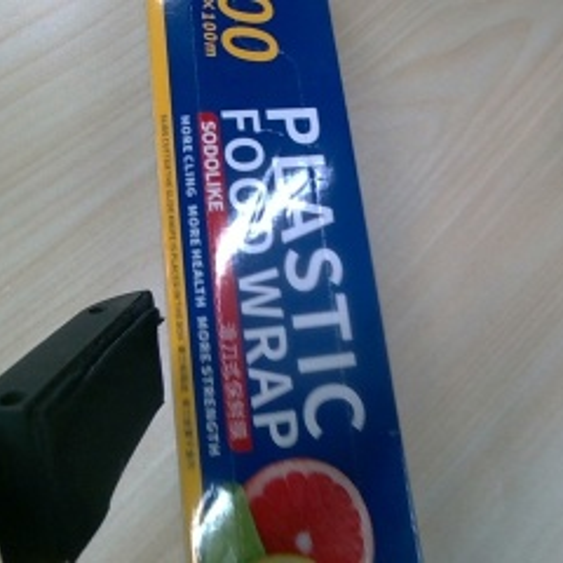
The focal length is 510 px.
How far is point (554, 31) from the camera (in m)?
0.218
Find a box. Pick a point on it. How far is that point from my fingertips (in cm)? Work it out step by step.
Where the fingertips would meet: pixel (369, 315), depth: about 11.4 cm
Box: pixel (299, 292), depth: about 12.5 cm
Ahead = object depth - fingertip depth = 12.5 - 11.4 = 1.1 cm
Right of the fingertips: about -1.6 cm
Down from the fingertips: about -0.5 cm
Total distance = sqrt(ahead^2 + right^2 + down^2) = sqrt(1.1^2 + (-1.6)^2 + (-0.5)^2) = 2.0 cm
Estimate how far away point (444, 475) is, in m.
0.169
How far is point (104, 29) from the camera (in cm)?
19.5
